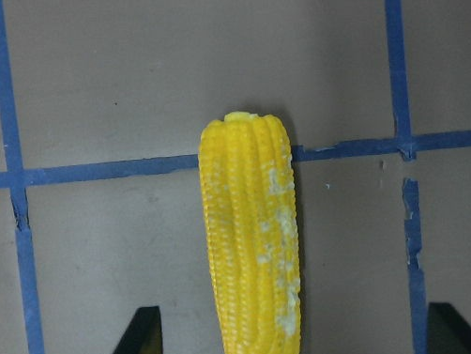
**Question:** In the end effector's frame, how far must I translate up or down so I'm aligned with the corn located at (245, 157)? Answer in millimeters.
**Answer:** The gripper should go 51 mm up.

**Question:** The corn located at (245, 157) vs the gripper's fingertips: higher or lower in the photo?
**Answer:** The corn located at (245, 157) is higher in the photo.

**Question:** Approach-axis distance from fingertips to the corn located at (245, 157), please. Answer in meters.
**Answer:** 0.07 m ahead.

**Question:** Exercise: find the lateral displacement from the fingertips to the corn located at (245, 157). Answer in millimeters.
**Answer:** From here, 19 mm left.

